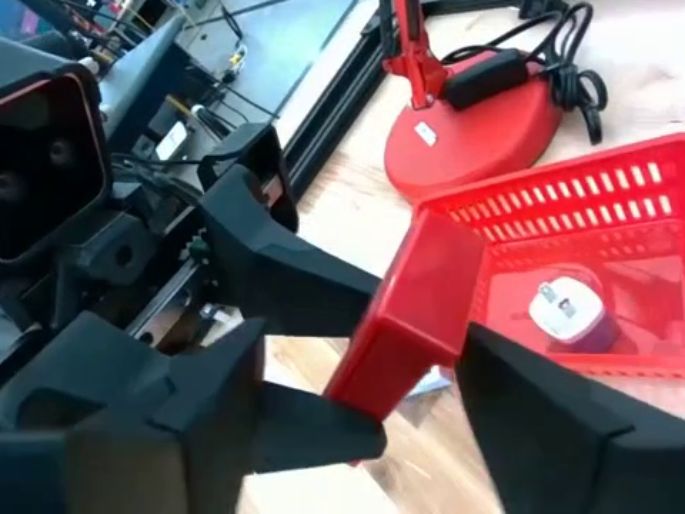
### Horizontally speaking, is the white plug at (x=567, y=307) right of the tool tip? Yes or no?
Yes.

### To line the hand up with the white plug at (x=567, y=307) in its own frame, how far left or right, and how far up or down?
In the end effector's frame, pointing the fingers straight at the white plug at (x=567, y=307) calls for a shift of 11.5cm right and 4.8cm down.

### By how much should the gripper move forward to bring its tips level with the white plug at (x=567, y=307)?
In the gripper's forward direction, the gap from the tips to the white plug at (x=567, y=307) measures 11.3cm.

